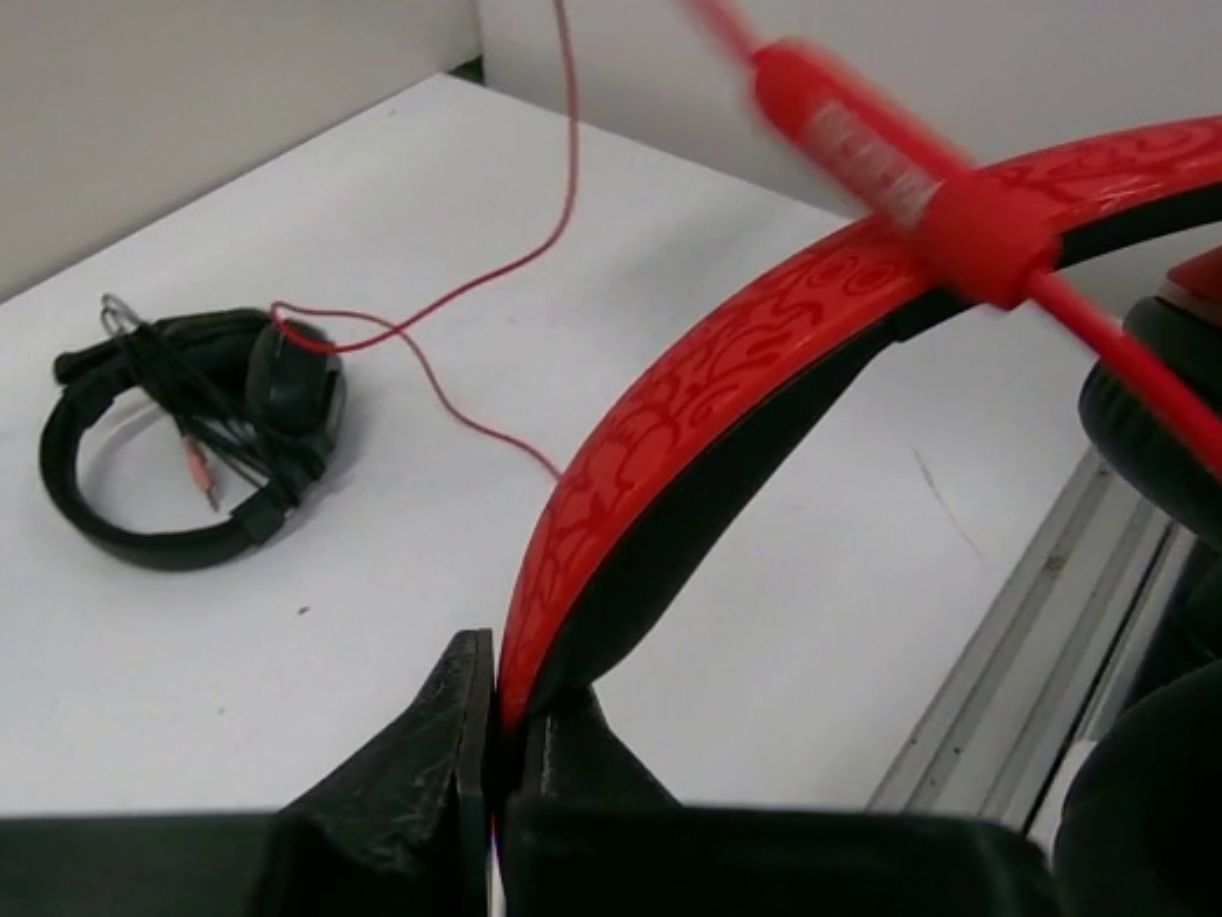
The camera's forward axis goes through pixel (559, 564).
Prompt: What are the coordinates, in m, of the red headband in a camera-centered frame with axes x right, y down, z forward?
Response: (0.021, -0.020, 0.093)

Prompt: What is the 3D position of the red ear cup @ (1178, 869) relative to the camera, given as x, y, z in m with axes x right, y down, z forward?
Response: (0.104, 0.051, 0.152)

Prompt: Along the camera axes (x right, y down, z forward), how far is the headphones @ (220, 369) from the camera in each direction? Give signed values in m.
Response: (-0.201, -0.115, 0.541)

